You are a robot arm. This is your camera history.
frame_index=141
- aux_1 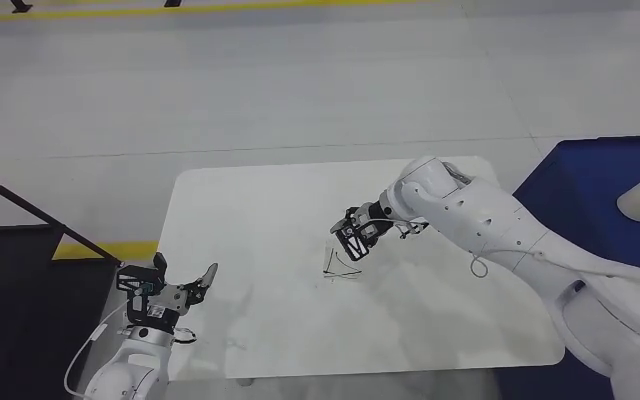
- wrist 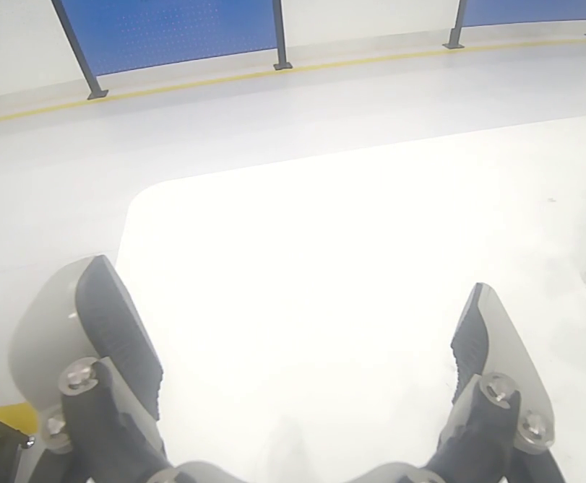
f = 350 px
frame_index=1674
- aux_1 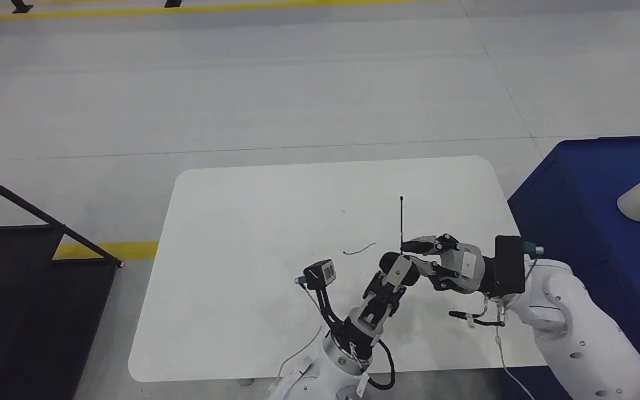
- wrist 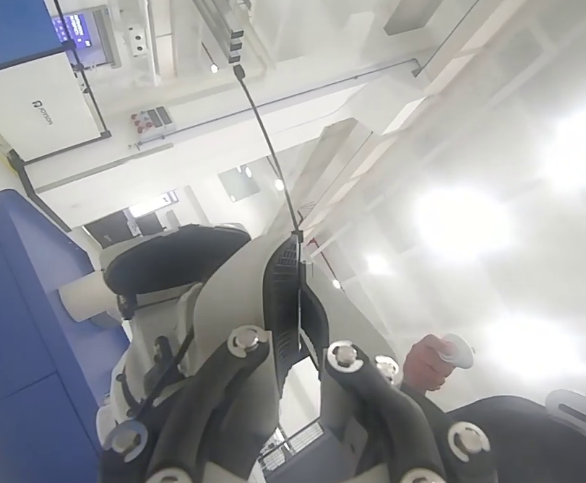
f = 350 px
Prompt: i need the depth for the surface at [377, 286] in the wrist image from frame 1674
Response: around 979.2 cm

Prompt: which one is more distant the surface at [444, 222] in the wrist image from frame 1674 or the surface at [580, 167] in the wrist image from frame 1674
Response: the surface at [444, 222] in the wrist image from frame 1674

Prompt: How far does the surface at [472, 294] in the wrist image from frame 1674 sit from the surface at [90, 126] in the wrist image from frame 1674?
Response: around 799.6 cm

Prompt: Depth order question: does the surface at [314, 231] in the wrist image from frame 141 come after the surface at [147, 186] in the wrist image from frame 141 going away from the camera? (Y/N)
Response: N

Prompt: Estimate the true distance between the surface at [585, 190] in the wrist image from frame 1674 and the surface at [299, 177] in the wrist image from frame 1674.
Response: around 614.0 cm

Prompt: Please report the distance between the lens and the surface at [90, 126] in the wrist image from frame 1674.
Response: around 413.1 cm

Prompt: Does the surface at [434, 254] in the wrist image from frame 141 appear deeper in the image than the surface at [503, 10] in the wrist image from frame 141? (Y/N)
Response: N

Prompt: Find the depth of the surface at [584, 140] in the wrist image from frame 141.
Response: around 50.4 cm

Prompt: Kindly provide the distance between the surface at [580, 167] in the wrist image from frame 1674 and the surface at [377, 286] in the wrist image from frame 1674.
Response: around 539.3 cm

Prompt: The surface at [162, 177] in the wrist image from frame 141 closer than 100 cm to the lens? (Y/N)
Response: N

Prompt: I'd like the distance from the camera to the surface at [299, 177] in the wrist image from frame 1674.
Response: around 930.0 cm

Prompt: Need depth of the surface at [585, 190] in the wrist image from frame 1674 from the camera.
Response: around 599.9 cm

